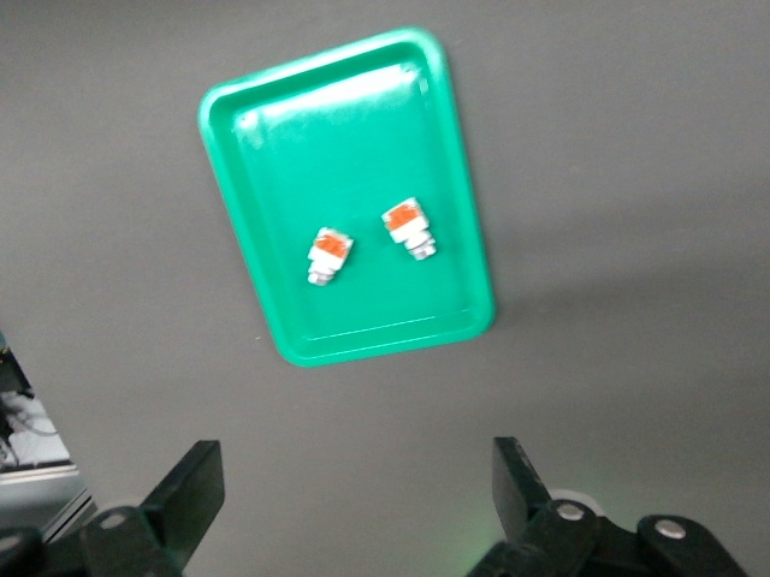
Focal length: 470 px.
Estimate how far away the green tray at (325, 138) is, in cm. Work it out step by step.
Actual size: about 33.2 cm
Edge pixels: (311, 57), (401, 350)
Apparent size = sqrt((401 - 311)^2 + (350 - 57)^2) = 307 px
Distance = focal length * actual size / apparent size = 470 * 33.2 / 307 = 50.8 cm
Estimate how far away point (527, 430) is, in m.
0.602
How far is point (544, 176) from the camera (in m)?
0.496
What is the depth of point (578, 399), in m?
0.578
